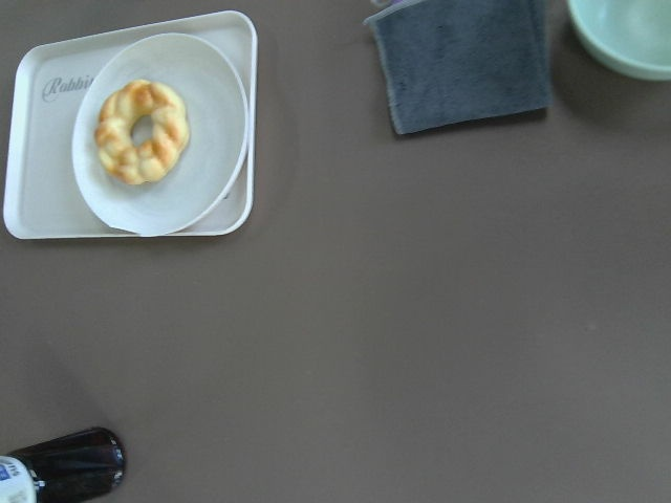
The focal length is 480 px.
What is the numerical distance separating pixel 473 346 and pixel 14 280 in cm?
49.2

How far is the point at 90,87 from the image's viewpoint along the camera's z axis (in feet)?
1.612

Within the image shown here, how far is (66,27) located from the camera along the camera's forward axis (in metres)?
0.552

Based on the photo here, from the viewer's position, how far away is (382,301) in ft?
1.326

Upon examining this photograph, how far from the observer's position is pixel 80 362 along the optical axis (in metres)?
0.495

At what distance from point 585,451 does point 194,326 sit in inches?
13.36

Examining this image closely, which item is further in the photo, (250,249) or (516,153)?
(250,249)

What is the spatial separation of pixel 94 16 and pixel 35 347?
0.370 meters

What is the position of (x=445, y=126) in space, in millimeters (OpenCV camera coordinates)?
(90, -103, 404)

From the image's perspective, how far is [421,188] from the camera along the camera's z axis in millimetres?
404

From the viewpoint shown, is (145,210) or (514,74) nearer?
(514,74)

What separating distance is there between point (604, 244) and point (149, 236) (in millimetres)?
386

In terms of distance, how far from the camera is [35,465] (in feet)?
1.285

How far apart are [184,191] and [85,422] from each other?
0.831ft

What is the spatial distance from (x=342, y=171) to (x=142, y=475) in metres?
0.342

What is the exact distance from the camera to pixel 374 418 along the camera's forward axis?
0.396 meters

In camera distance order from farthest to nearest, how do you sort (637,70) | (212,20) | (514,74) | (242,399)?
(212,20)
(242,399)
(514,74)
(637,70)

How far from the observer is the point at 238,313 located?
0.444 m

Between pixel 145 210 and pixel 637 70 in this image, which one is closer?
pixel 637 70

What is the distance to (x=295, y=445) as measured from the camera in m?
0.414

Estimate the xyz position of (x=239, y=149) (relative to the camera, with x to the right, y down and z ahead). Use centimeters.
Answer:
(-9.0, -9.3, 44.6)

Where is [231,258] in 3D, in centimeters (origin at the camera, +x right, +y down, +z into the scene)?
(-9.9, 0.8, 45.2)

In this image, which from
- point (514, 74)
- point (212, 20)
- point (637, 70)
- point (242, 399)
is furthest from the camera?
point (212, 20)
